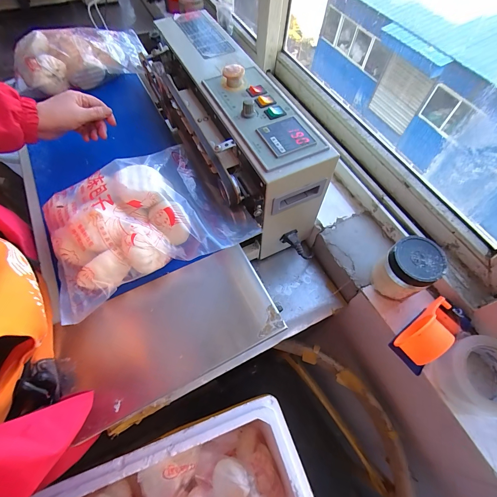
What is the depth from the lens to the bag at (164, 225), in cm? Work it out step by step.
Edges: (61, 324), (259, 226)
True span across the line of sight ≈ 33.6 cm
Apparent span = √((259 - 61)² + (324 - 226)²) = 221 px
Focal length ≈ 280 px
Depth = focal length × true span / apparent span = 280 × 33.6 / 221 = 42.6 cm
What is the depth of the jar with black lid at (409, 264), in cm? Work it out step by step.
Edges: (377, 292), (438, 246)
True span across the line of sight ≈ 13.5 cm
Apparent span = √((438 - 377)² + (292 - 246)²) = 76 px
Depth = focal length × true span / apparent span = 280 × 13.5 / 76 = 49.7 cm
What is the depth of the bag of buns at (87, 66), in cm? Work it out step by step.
Edges: (13, 62), (145, 52)
True span across the line of sight ≈ 31.7 cm
Apparent span = √((145 - 13)² + (62 - 52)²) = 132 px
Depth = focal length × true span / apparent span = 280 × 31.7 / 132 = 67.2 cm
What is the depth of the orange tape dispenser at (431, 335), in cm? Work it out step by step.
Edges: (403, 362), (461, 310)
True span across the line of sight ≈ 12.5 cm
Apparent span = √((461 - 403)² + (362 - 310)²) = 78 px
Depth = focal length × true span / apparent span = 280 × 12.5 / 78 = 44.9 cm
